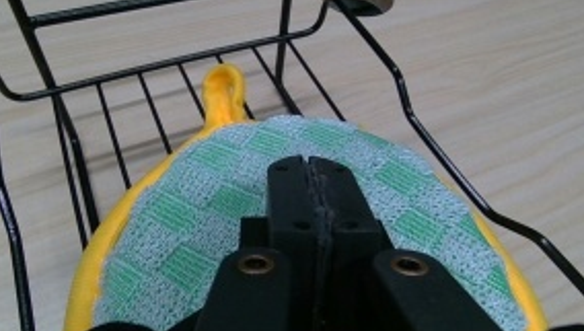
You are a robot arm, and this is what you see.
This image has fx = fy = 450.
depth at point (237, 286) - 6.7 centimeters
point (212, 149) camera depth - 14.9 centimeters
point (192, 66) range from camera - 24.3 centimeters
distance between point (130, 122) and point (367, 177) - 12.8 centimeters
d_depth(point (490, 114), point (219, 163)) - 9.9 centimeters
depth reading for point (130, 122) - 21.6 centimeters
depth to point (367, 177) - 14.5 centimeters
